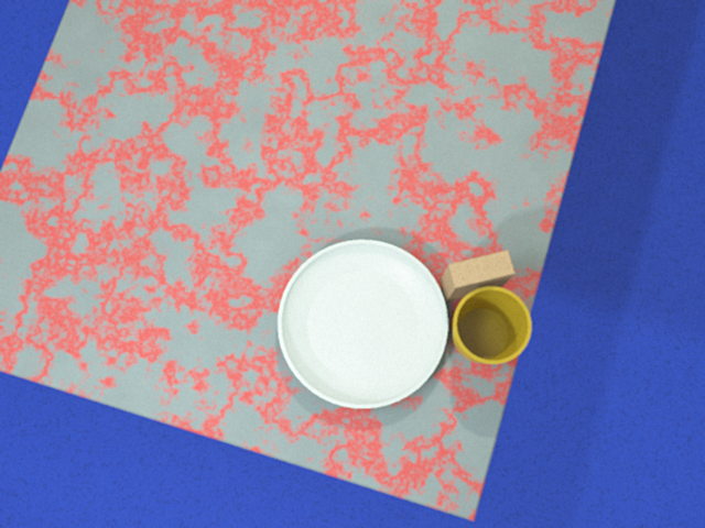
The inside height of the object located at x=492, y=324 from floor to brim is 0.074 metres.
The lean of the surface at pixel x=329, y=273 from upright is 66 degrees.
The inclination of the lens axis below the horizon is 78 degrees.
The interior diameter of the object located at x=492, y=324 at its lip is 0.071 metres.
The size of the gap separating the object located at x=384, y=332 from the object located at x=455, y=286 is 0.005 metres.
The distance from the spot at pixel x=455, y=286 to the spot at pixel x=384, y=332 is 0.113 metres.
